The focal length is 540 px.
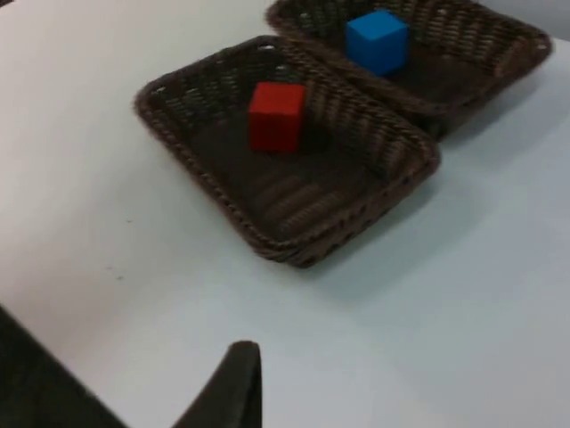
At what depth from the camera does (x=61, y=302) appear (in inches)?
19.02

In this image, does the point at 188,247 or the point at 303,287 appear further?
the point at 188,247

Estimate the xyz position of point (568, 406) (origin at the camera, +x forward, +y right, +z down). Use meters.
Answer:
(0.390, 0.203, 0.126)

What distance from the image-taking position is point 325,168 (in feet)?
1.809

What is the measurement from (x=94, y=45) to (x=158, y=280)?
438mm

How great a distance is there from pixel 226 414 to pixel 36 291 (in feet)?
1.526

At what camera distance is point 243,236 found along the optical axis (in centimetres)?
44.4

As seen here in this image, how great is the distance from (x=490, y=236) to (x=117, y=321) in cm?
33.8

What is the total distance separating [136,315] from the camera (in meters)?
0.468

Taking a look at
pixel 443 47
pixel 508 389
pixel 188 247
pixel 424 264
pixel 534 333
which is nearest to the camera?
pixel 508 389

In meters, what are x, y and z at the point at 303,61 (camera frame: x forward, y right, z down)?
(0.594, 0.021, -0.184)

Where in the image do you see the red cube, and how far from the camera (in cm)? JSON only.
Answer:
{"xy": [277, 117], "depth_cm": 53.6}

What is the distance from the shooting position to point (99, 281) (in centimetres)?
49.6

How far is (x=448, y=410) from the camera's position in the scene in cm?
39.4

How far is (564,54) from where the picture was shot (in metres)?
0.669

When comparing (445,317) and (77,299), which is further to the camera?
(77,299)

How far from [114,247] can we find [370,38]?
13.77 inches

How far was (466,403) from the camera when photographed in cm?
39.7
